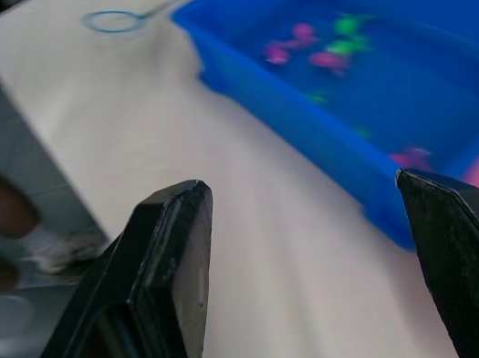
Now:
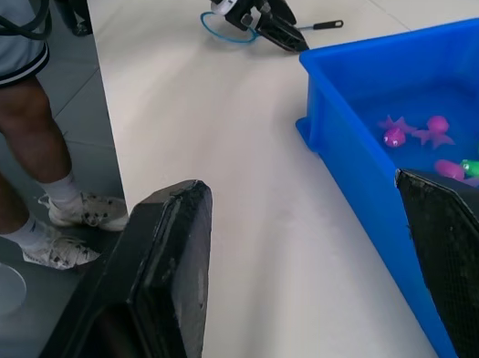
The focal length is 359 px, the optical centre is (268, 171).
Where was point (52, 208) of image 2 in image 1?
[40, 260]
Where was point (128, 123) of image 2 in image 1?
[55, 136]
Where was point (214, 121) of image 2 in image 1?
[128, 104]
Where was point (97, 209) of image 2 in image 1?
[82, 242]
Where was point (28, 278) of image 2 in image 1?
[31, 297]
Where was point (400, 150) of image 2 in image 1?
[281, 62]
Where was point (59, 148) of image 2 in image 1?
[19, 201]
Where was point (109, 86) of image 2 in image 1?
[27, 113]
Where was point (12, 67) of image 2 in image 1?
out of view
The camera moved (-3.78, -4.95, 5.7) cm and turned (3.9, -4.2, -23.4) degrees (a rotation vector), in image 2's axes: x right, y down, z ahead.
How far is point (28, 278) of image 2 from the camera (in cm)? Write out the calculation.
Match in image 1: (31, 297)
Lens distortion: small
Corrected for the turn = (31, 297) rotated by (-3.9, 4.2, 23.4) degrees = (29, 220)
Parallax in y = 220 - 278 = -58 px
Pixels from centre = 220 - 171 = 49 px
Depth = (focal length · move down - pixels from centre · move ahead) / parallax = (359 · (-4.95) - 49 · 5.7) / (-58) = (-1777.05 - 279.3) / (-58) = -2056.35 / (-58) = 35.5 cm
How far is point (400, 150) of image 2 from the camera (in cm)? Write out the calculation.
Match in image 1: (281, 62)
Lens distortion: small
Corrected for the turn = (281, 62) rotated by (-3.9, 4.2, 23.4) degrees = (343, 106)
Parallax in x = 343 - 400 = -57 px
Pixels from centre = 343 - 268 = 75 px
Depth = (focal length · move right - pixels from centre · move ahead) / parallax = (359 · (-3.78) - 75 · 5.7) / (-57) = (-1357.02 - 427.5) / (-57) = -1784.52 / (-57) = 31.3 cm
